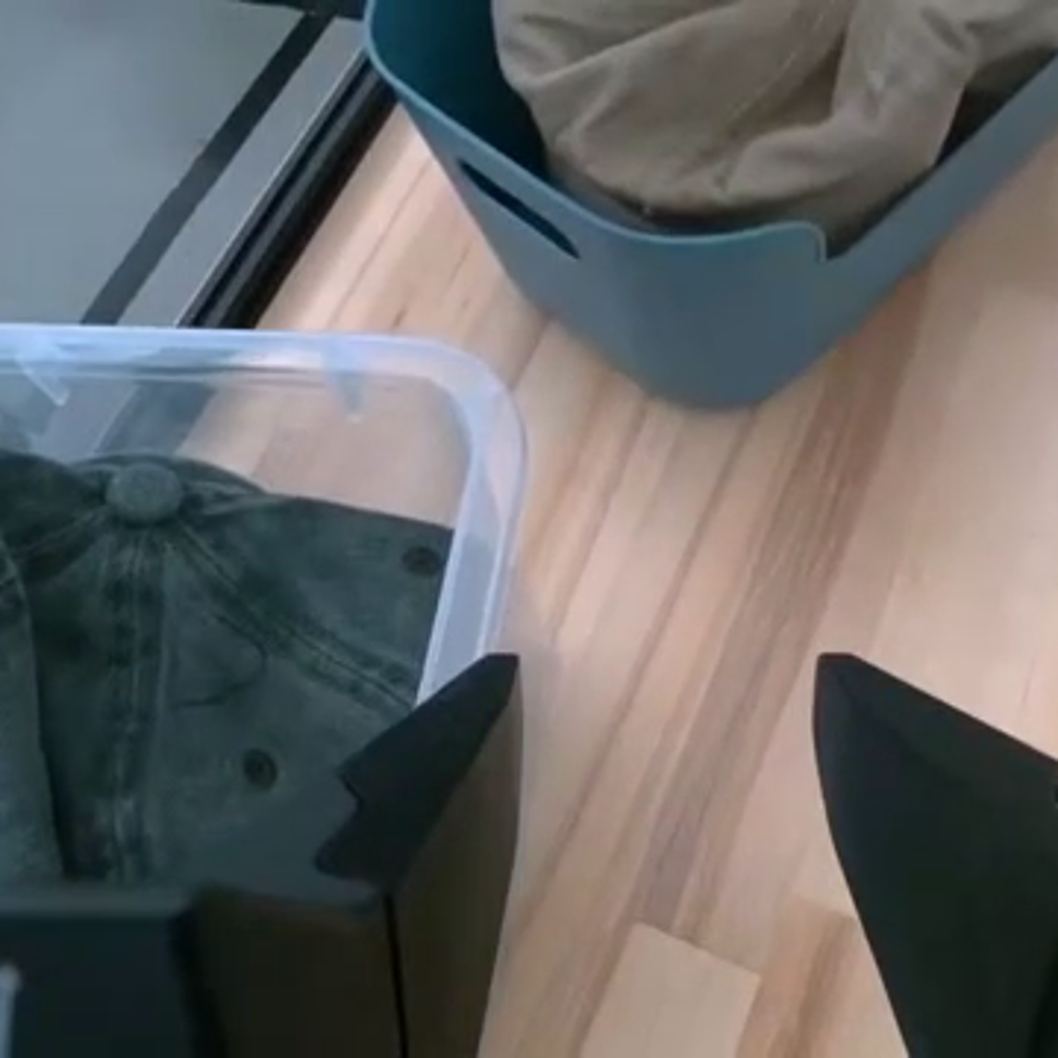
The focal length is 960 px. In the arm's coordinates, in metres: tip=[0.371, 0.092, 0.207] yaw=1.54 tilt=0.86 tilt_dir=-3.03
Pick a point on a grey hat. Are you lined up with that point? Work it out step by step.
Grey hat: at (104, 586)
Spot straight below the gripper: (738, 927)
Offset right in the image ≈ -0.135 m
Offset up in the image ≈ 0.060 m
Image right, in the arm's axes = (cos(yaw), sin(yaw)) = (cos(1.54), sin(1.54)) = (0.031, 1.000)
Image up, in the arm's axes = (-sin(yaw), cos(yaw)) = (-1.000, 0.031)
Move = offset right * image right + offset up * image up = -0.135 * (0.031, 1.000) + 0.060 * (-1.000, 0.031) = (-0.064, -0.133) m
Goal = tip + move = (0.371, 0.092) + (-0.064, -0.133) = (0.307, -0.041) m
Distance to move = sqrt((-0.064)^2 + (-0.133)^2) = 0.148 m
Lined up (within 0.02 m)? 0.148 >= 0.02, so no
